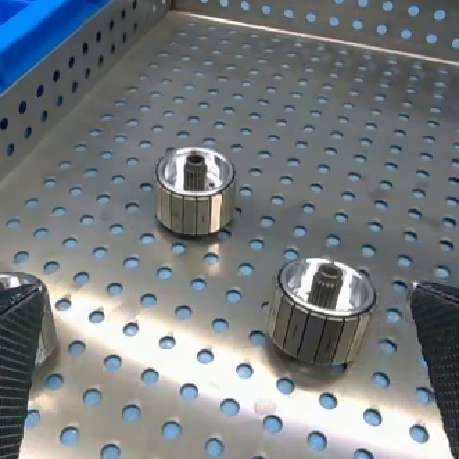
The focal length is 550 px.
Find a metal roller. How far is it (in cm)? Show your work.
Location: (325, 300)
Edge pixels: (304, 361), (333, 262)
Apparent span = sqrt((333 - 304)^2 + (361 - 262)^2) = 103 px
Actual span: about 3.9 cm
Depth = focal length * actual span / apparent span = 550 * 3.9 / 103 = 20.8 cm
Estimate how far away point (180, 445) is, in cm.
19.4
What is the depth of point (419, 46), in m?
0.375
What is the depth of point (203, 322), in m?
0.230
